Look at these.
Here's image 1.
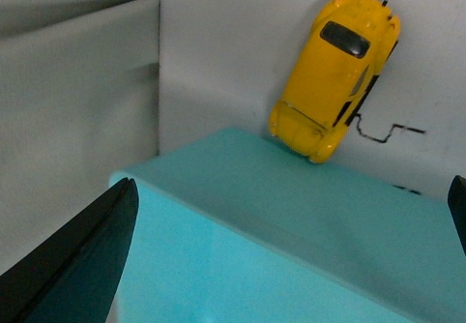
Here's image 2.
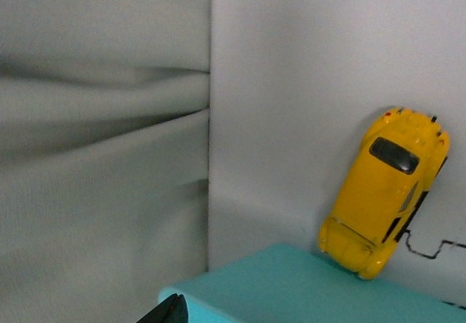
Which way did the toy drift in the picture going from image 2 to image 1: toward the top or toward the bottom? toward the top
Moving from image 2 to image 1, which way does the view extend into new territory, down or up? down
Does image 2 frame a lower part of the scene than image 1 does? no
